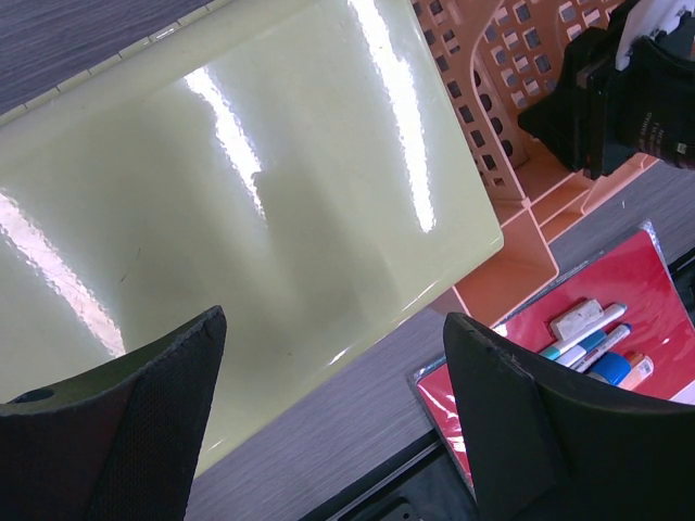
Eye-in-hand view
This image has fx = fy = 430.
camera to pixel (383,74) distance pls
A: 360 mm
B: 166 mm

B: 166 mm

Work out which of pixel (282,304) and pixel (399,368) is closer to the camera.
A: pixel (399,368)
B: pixel (282,304)

B: pixel (282,304)

How much extra distance from the camera does pixel (126,152) have compared with pixel (614,495)?
A: 154 mm
B: 75 mm

B: 75 mm

